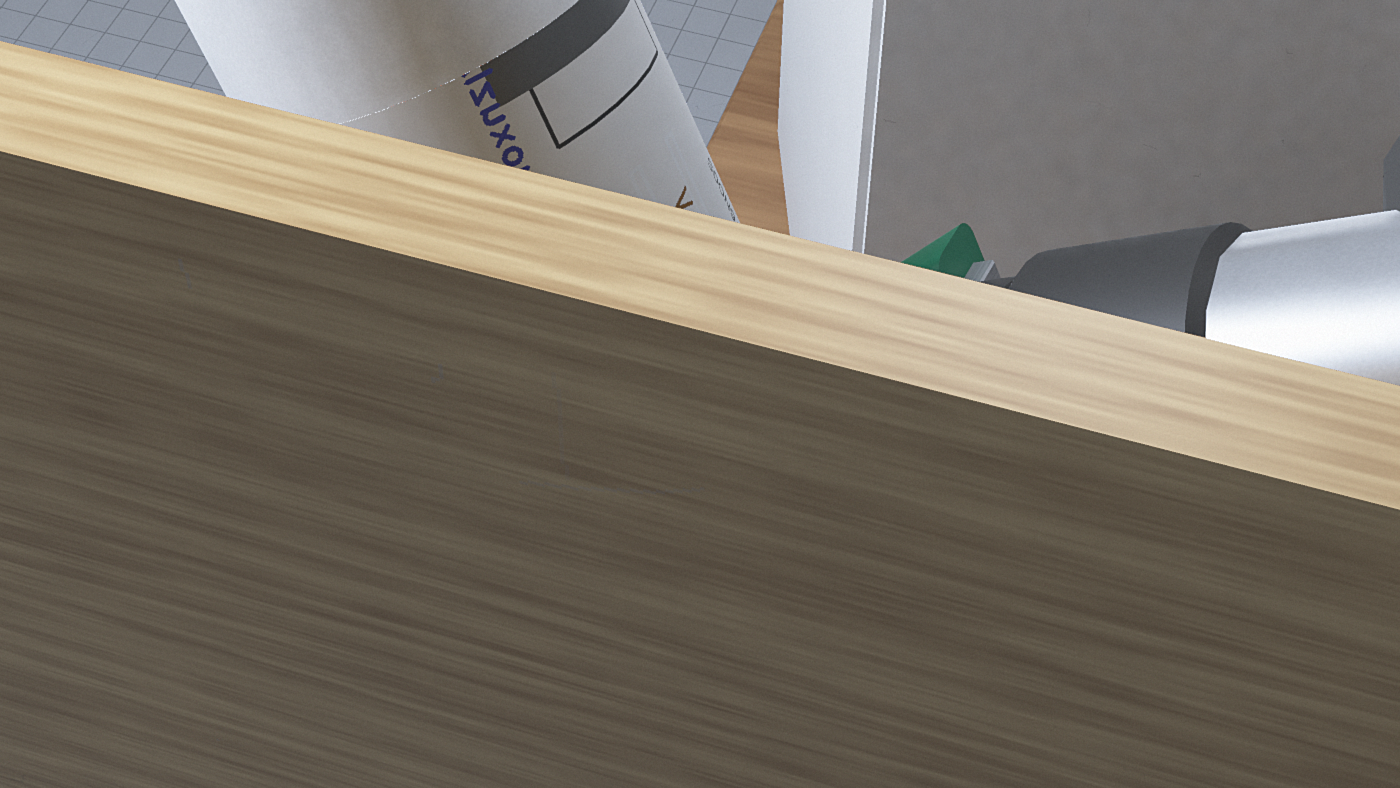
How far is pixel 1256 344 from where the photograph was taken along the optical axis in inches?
18.19

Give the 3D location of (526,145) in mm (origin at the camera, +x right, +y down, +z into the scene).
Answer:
(-35, -50, 495)

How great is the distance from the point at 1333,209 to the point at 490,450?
1.592 ft

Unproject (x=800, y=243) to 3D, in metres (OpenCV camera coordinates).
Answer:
(0.013, -0.020, 0.329)

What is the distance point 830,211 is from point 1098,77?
14.0 cm

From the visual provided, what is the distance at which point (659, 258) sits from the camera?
1.073 ft

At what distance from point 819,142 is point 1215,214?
0.514ft

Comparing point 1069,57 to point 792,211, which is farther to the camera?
point 792,211

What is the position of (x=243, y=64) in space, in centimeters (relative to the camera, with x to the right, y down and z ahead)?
(-9.1, -6.6, 49.5)

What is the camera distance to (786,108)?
998mm

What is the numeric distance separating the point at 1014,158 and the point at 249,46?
0.319 meters

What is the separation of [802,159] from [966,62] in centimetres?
22.1

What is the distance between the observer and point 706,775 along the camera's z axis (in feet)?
1.309

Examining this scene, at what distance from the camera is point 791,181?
98.8cm

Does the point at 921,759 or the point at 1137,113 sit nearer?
the point at 921,759

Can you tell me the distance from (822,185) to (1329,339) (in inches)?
16.67

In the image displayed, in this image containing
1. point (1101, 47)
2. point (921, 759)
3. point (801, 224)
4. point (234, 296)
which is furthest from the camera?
point (801, 224)

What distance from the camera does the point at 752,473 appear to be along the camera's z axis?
33.7 centimetres

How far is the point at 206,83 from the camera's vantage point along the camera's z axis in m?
2.245

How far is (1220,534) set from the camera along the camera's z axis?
1.033ft

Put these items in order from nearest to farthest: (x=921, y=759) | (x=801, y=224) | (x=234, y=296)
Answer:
1. (x=234, y=296)
2. (x=921, y=759)
3. (x=801, y=224)

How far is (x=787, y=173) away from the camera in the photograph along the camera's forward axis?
39.57 inches

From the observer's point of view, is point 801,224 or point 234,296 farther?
point 801,224
